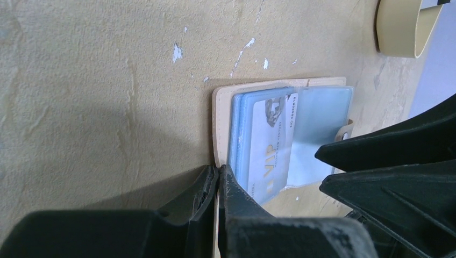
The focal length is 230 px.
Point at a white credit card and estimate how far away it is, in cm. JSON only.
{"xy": [274, 110], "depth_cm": 16.4}
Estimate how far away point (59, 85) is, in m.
0.09
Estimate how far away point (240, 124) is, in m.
0.14
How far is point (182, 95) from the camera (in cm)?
12.3
